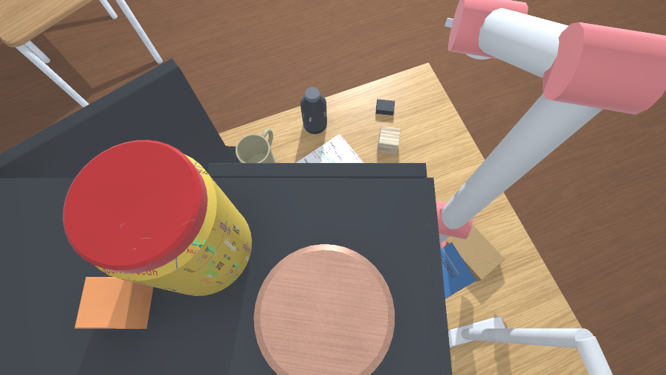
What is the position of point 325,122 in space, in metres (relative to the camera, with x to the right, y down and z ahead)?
(-0.017, -0.154, 0.911)

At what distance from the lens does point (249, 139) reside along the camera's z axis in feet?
2.737

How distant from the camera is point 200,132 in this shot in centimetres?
49.0

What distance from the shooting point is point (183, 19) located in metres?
1.925

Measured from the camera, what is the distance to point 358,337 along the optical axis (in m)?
0.195

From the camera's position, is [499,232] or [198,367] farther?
[499,232]

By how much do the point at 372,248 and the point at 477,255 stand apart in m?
0.553

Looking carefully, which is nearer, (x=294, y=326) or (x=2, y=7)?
(x=294, y=326)

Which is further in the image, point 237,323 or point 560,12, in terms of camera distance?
point 560,12

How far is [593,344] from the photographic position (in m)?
0.392

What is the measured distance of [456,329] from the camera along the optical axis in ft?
2.510

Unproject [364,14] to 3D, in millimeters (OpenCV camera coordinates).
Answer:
(158, -867, 1934)

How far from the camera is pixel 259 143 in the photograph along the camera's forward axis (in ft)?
2.818

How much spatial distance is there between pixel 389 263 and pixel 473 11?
0.846ft

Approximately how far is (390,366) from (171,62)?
344 mm

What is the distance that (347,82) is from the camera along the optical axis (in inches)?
70.65

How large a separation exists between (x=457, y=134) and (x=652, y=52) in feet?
2.215
